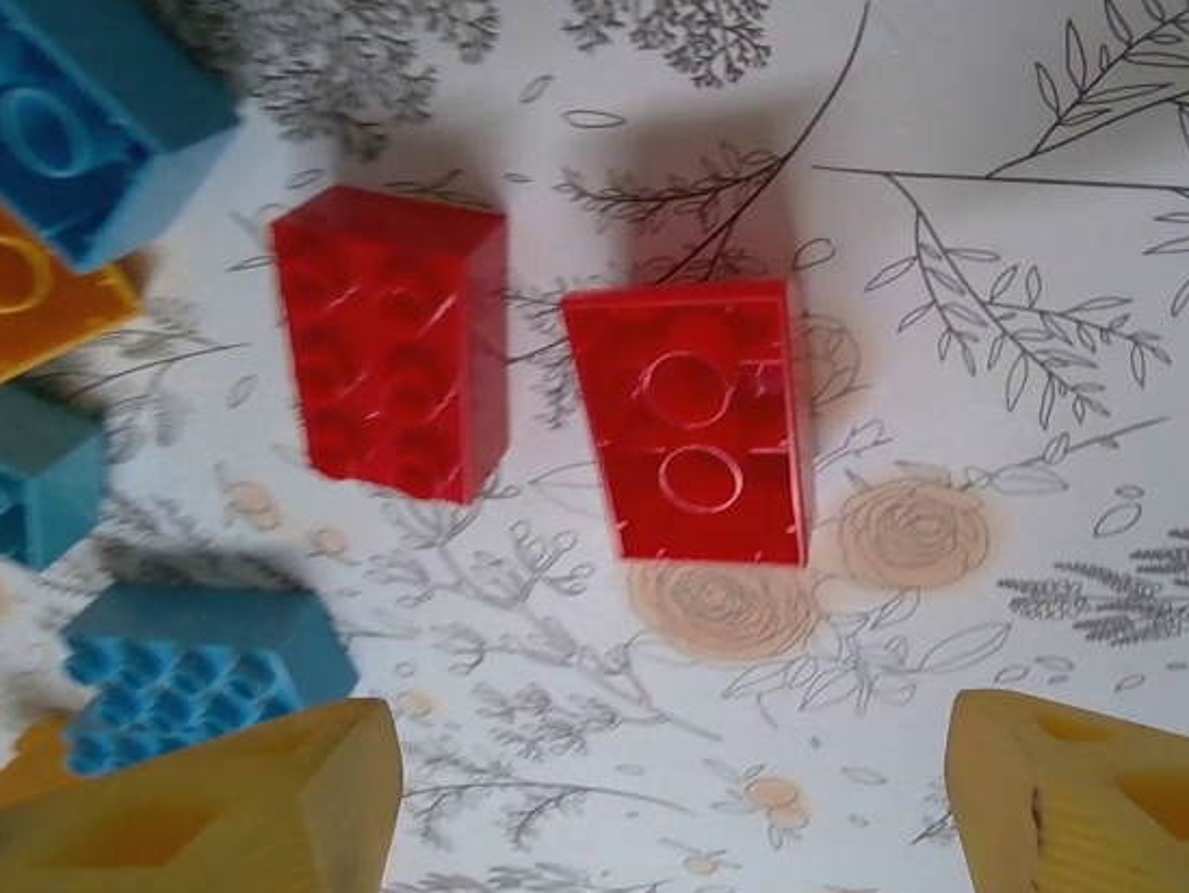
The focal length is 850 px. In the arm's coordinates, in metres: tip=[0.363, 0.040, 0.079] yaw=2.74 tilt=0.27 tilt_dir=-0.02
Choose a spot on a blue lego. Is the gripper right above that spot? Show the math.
Blue lego: pixel (33, 454)
Where the gripper would land: (737, 502)
Offset right in the picture ≈ -0.144 m
Offset up in the picture ≈ -0.014 m, ignoring height (the point only appears above the landing spot because of the viewpoint)
Picture right, in the arm's axes = (cos(yaw), sin(yaw)) = (cos(2.74), sin(2.74)) = (-0.920, 0.391)
Picture up, in the arm's axes = (-sin(yaw), cos(yaw)) = (-0.391, -0.920)
Move = offset right * picture right + offset up * picture up = -0.144 * (-0.920, 0.391) + (-0.014) * (-0.391, -0.920) = (0.138, -0.043) m
New position = tip + move = (0.363, 0.040) + (0.138, -0.043) = (0.501, -0.003) m
Length of the move = sqrt(0.138^2 + (-0.043)^2) = 0.145 m
Lined up (within 0.02 m)? 0.145 >= 0.02, so no
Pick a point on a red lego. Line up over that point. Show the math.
Red lego: pixel (393, 282)
Where the gripper would land: (737, 502)
Offset right in the picture ≈ -0.052 m
Offset up in the picture ≈ 0.031 m
Picture right, in the arm's axes = (cos(yaw), sin(yaw)) = (cos(2.74), sin(2.74)) = (-0.920, 0.391)
Picture up, in the arm's axes = (-sin(yaw), cos(yaw)) = (-0.391, -0.920)
Move = offset right * picture right + offset up * picture up = -0.052 * (-0.920, 0.391) + 0.031 * (-0.391, -0.920) = (0.036, -0.049) m
New position = tip + move = (0.363, 0.040) + (0.036, -0.049) = (0.399, -0.009) m
Length of the move = sqrt(0.036^2 + (-0.049)^2) = 0.061 m
Lined up to begin with (within 0.02 m)? 0.061 >= 0.02, so no
